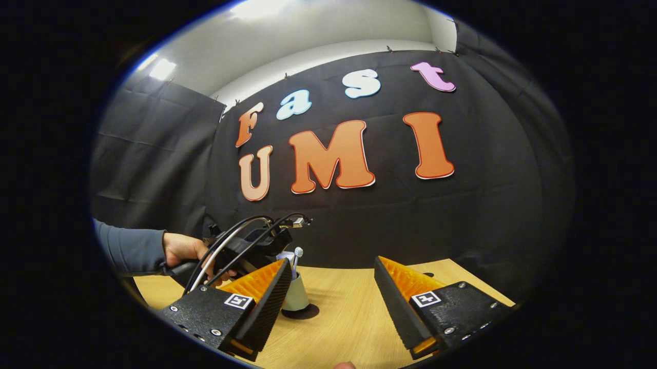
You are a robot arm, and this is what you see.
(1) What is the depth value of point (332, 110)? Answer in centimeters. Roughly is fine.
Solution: Close to 68cm.
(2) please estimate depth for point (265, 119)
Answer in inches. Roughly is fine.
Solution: Looks like 34in.
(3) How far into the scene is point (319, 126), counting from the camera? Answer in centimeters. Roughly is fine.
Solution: It's about 69cm away.
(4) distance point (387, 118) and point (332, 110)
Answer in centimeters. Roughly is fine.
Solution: Looks like 26cm.
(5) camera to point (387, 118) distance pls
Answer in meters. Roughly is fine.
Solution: Point (387, 118) sits about 0.58m away.
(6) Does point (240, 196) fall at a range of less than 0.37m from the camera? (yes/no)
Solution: No
